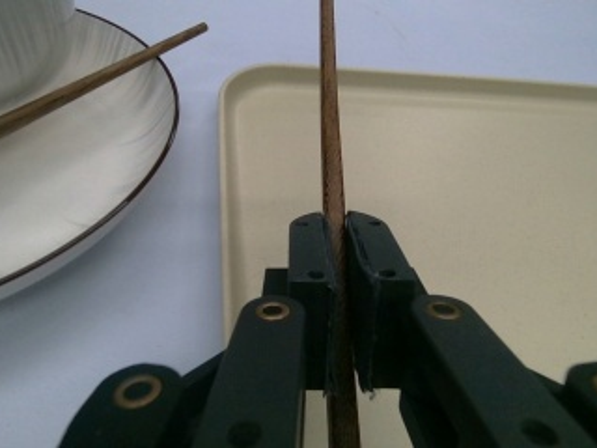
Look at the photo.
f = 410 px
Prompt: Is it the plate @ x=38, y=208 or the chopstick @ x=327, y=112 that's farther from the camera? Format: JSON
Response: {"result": "plate"}

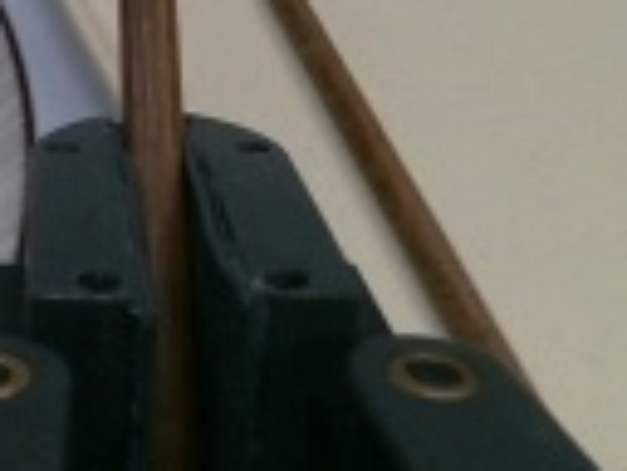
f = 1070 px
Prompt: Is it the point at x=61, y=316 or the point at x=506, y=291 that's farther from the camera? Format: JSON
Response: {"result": "point at x=506, y=291"}

